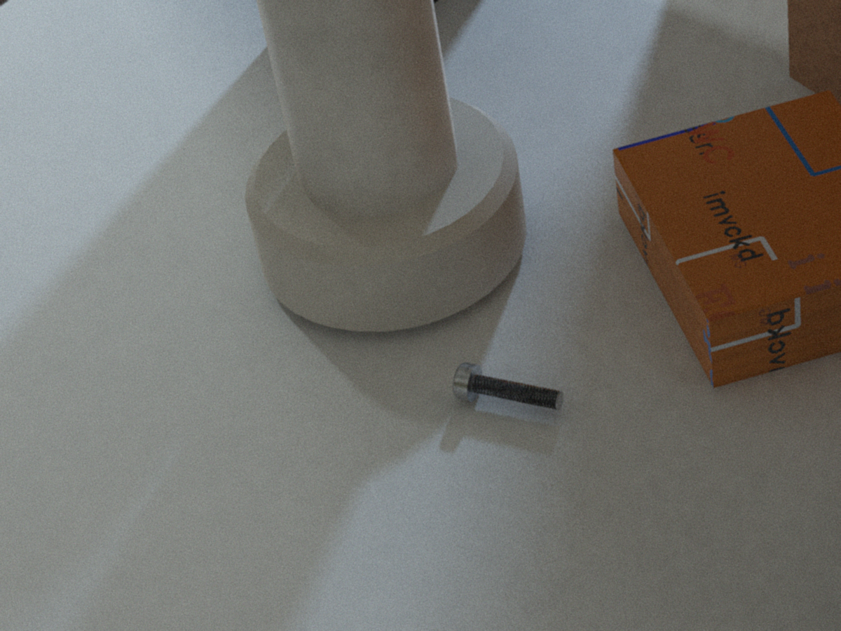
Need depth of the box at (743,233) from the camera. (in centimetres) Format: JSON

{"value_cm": 60.7}

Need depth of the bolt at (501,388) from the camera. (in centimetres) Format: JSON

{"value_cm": 60.3}

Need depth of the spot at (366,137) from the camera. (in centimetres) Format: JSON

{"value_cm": 60.6}

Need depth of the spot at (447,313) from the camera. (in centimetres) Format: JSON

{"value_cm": 63.4}

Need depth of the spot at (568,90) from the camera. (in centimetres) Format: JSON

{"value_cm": 72.1}

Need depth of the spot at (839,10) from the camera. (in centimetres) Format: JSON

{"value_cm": 66.4}

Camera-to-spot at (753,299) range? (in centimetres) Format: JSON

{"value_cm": 58.5}

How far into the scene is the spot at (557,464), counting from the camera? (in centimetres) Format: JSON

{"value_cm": 58.7}

